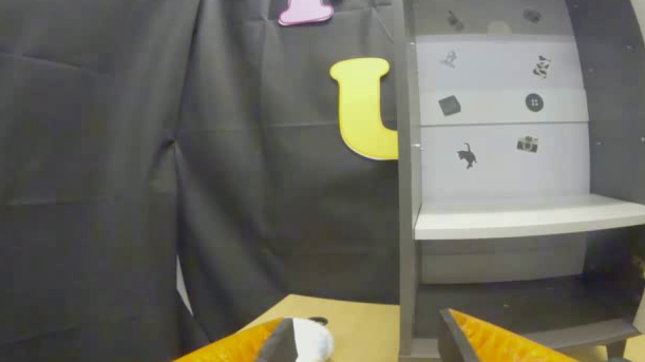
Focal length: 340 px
checking depth order, the point at (488, 218) or the point at (449, 2) nearer the camera?
the point at (488, 218)
Let me check the distance from the point at (634, 78) to the point at (397, 222). No need to be exact. Write numbers in words.
six hundred eighty millimetres
From where the camera sits, does the point at (200, 237) lie nearer than the point at (634, 78)? Write 1 for yes and 0 for no.
0
